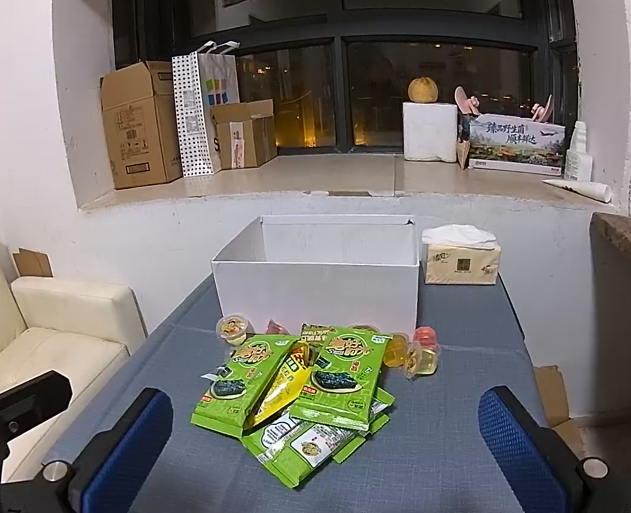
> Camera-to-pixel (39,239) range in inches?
41.3 inches, roughly.
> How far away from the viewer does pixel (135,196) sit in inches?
I'd say 38.3 inches.
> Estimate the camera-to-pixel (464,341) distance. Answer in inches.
Close to 19.1 inches.
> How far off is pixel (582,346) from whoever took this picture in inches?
Somewhere near 30.9 inches.
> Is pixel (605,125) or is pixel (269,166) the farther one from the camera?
My answer is pixel (269,166).
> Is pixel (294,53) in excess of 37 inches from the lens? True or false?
true
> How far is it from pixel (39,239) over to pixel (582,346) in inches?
Close to 69.3 inches.
